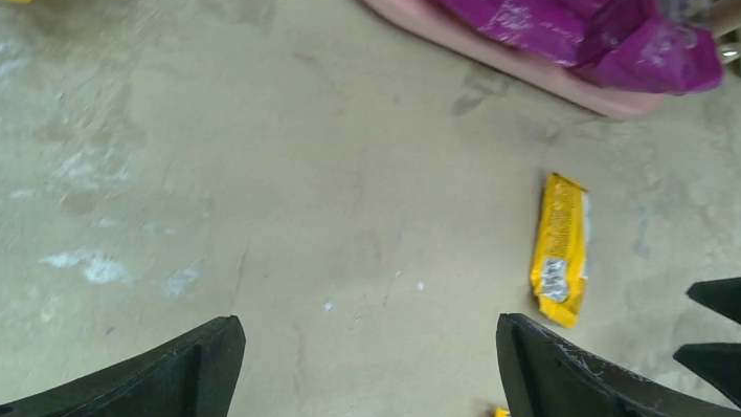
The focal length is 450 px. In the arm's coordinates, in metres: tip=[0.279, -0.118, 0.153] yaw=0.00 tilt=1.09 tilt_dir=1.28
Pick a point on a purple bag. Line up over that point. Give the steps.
Purple bag: pixel (623, 40)
Going straight down, the gripper lands at: (267, 328)
Gap right in the image ≈ 0.225 m
Gap up in the image ≈ 0.208 m
Image right, in the arm's axes = (cos(yaw), sin(yaw)) = (cos(0.00), sin(0.00)) = (1.000, 0.000)
Image up, in the arm's axes = (-sin(yaw), cos(yaw)) = (0.000, 1.000)
Move = gap right × image right + gap up × image up = 0.225 × (1.000, 0.000) + 0.208 × (0.000, 1.000) = (0.225, 0.208) m
New position = tip + move = (0.279, -0.118) + (0.225, 0.208) = (0.504, 0.090) m
Distance to move = √(0.225² + 0.208²) = 0.306 m
Already lined up (within 0.02 m)? 0.306 ≥ 0.02, so no
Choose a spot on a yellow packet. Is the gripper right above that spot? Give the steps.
Yellow packet: pixel (558, 276)
Going straight down, the gripper lands at: (267, 328)
Gap right in the image ≈ 0.232 m
Gap up in the image ≈ 0.043 m
Image right, in the arm's axes = (cos(yaw), sin(yaw)) = (cos(0.00), sin(0.00)) = (1.000, 0.000)
Image up, in the arm's axes = (-sin(yaw), cos(yaw)) = (0.000, 1.000)
Move = gap right × image right + gap up × image up = 0.232 × (1.000, 0.000) + 0.043 × (0.000, 1.000) = (0.232, 0.043) m
New position = tip + move = (0.279, -0.118) + (0.232, 0.043) = (0.511, -0.075) m
Distance to move = √(0.232² + 0.043²) = 0.236 m
Lined up (within 0.02 m)? 0.236 ≥ 0.02, so no
